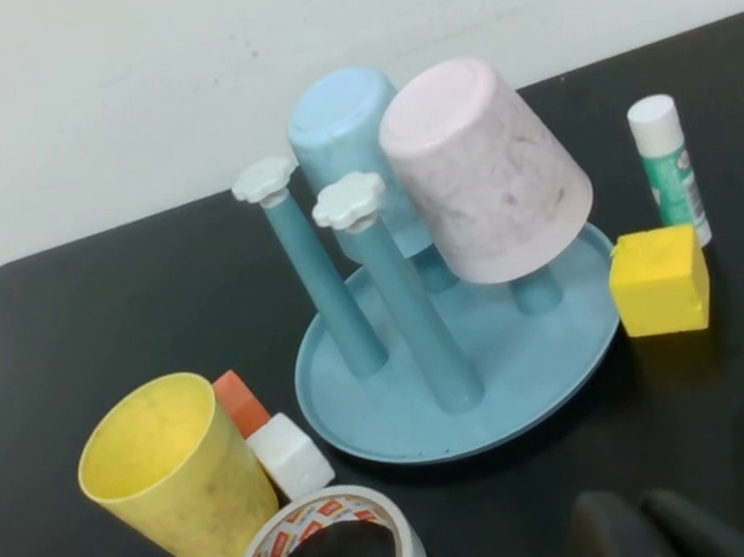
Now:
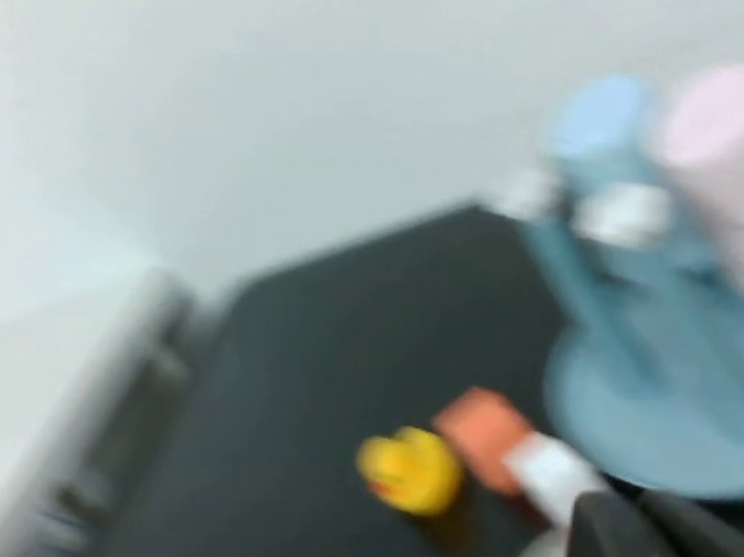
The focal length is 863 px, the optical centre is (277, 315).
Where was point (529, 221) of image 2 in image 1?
[270, 206]
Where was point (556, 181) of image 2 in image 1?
[294, 167]
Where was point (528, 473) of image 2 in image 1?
[268, 451]
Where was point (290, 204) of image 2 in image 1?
[40, 182]
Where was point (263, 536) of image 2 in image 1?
[1, 532]
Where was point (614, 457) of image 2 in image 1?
[344, 433]
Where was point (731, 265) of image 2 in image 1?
[446, 250]
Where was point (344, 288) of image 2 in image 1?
[97, 271]
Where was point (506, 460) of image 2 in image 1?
[250, 439]
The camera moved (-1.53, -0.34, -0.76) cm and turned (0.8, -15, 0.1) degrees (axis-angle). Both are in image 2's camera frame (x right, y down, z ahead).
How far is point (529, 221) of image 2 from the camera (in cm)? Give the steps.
In image 1: (270, 206)
Lens distortion: small
Corrected for the turn = (270, 206) rotated by (-0.8, 15, -0.1) degrees = (500, 215)
Parallax in x = 500 - 529 = -29 px
Pixels from centre = 500 - 277 = 223 px
Depth = (focal length × move right - pixels from centre × move ahead) / parallax = (863 × (-1.53) - 223 × (-0.76)) / (-29) = (-1320.39 - (-169.48)) / (-29) = -1150.91 / (-29) = 39.7 cm
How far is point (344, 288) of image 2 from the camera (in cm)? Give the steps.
In image 1: (97, 271)
Lens distortion: small
Corrected for the turn = (97, 271) rotated by (-0.8, 15, -0.1) degrees = (326, 284)
Parallax in x = 326 - 344 = -18 px
Pixels from centre = 326 - 277 = 49 px
Depth = (focal length × move right - pixels from centre × move ahead) / parallax = (863 × (-1.53) - 49 × (-0.76)) / (-18) = (-1320.39 - (-37.24)) / (-18) = -1283.15 / (-18) = 71.3 cm
